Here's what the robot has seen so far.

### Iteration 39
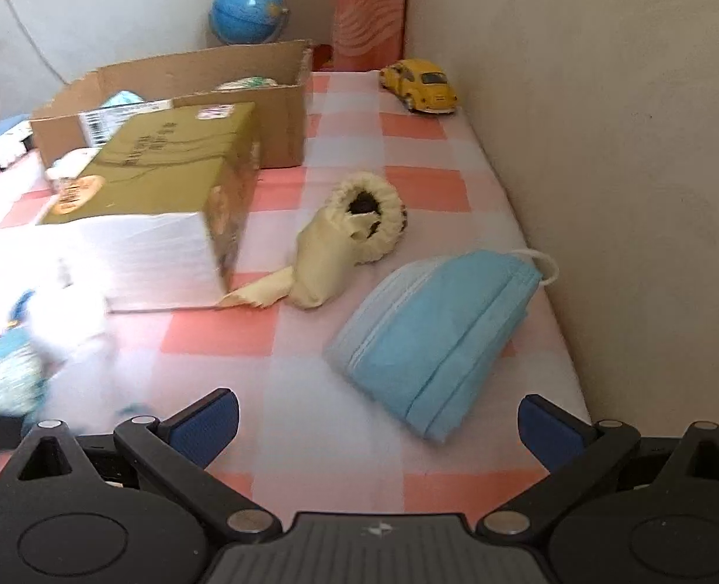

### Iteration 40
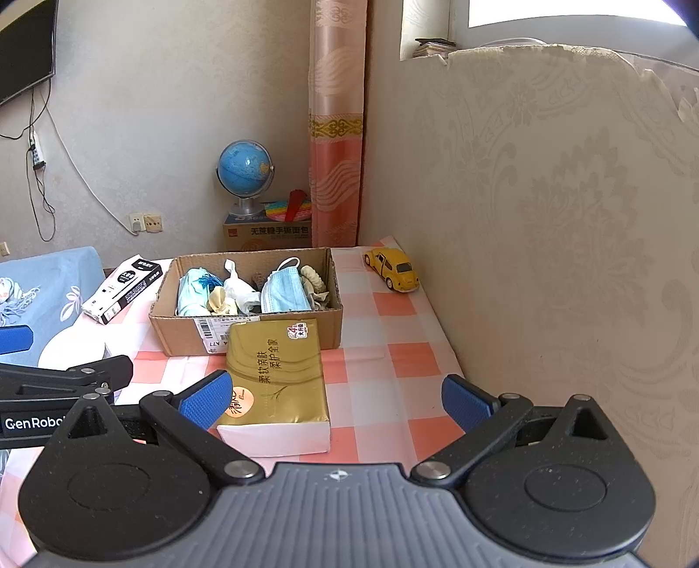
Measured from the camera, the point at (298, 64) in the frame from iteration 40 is 100 cm away.
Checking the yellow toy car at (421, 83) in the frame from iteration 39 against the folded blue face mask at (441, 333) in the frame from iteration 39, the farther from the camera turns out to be the yellow toy car.
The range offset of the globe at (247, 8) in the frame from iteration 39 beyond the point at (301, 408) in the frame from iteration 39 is 73 cm.
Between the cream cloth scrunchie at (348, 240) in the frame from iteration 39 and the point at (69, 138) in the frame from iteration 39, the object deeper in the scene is the point at (69, 138) in the frame from iteration 39.
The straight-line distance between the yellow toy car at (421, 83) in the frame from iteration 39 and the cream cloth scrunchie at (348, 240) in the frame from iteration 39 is 26 cm.
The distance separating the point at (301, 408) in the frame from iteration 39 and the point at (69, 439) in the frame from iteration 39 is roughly 11 cm.
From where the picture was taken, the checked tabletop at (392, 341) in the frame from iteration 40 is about 41 cm away.
